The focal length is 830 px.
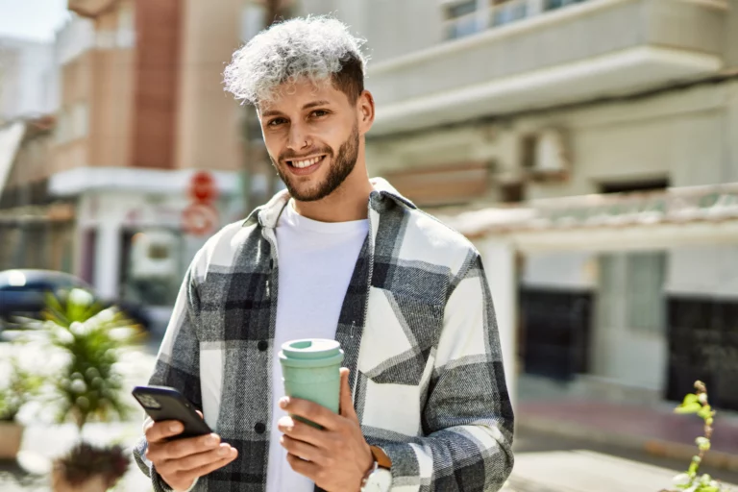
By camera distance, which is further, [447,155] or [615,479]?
[447,155]

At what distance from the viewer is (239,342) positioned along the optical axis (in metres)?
1.90

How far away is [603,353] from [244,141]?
6559 millimetres

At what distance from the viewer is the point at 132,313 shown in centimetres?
1889

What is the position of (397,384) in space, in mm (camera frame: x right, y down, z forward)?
(61, 299, 1786)

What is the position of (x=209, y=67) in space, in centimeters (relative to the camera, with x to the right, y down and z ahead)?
(-500, -558, 2597)

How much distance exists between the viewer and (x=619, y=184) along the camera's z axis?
12.0 m

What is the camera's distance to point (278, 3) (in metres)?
12.2

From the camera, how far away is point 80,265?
2700 cm

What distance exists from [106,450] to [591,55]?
782 cm

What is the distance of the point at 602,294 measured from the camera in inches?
495

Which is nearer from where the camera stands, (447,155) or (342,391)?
(342,391)

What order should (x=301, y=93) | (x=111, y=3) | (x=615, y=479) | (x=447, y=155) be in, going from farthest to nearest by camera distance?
1. (x=111, y=3)
2. (x=447, y=155)
3. (x=615, y=479)
4. (x=301, y=93)

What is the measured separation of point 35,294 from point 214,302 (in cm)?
1562

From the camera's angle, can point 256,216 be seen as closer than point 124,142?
Yes

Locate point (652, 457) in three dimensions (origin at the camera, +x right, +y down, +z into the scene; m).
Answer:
(2.99, 2.23, 8.73)

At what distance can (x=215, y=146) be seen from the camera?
85.7ft

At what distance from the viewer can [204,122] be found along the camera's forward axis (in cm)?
2584

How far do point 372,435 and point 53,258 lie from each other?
97.5 ft

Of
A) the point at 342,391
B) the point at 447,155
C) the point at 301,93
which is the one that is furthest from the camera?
the point at 447,155

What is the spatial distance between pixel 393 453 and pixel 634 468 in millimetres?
7210

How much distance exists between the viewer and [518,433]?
32.1 feet

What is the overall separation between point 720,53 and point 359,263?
9495 mm
